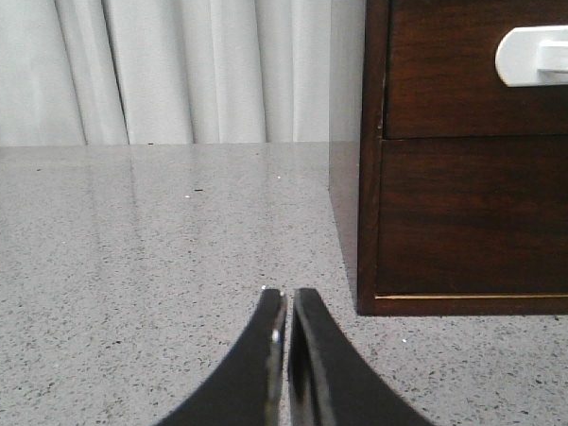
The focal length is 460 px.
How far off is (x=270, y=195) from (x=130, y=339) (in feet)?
0.92

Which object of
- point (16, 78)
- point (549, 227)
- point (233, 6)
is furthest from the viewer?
point (16, 78)

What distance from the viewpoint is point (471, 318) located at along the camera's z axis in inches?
11.90

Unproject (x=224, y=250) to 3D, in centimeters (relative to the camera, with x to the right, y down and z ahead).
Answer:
(-5.2, 3.3, 41.1)

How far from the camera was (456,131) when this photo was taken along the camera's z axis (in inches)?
10.21

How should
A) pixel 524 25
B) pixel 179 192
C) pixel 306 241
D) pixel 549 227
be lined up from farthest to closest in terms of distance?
pixel 179 192 > pixel 306 241 > pixel 549 227 > pixel 524 25

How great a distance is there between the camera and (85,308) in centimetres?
33.5

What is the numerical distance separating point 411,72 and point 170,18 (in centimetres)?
59.7

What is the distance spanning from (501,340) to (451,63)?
165 mm

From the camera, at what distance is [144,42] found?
0.75 meters

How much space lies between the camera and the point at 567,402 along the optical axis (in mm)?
237

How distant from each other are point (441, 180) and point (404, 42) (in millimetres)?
82

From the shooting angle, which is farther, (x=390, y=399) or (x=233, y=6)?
(x=233, y=6)

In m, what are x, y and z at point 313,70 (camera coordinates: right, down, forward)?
(0.048, -0.235, 0.757)

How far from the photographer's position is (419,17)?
0.24 m

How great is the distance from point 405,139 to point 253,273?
0.17 meters

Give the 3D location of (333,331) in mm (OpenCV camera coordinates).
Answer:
(10, 23, 92)

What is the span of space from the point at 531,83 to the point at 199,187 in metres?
0.41

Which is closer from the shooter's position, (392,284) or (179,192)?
(392,284)

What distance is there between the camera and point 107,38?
759mm

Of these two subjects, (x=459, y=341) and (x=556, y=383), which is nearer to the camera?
(x=556, y=383)

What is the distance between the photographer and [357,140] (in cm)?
27.7

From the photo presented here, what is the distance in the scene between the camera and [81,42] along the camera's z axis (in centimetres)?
76.1
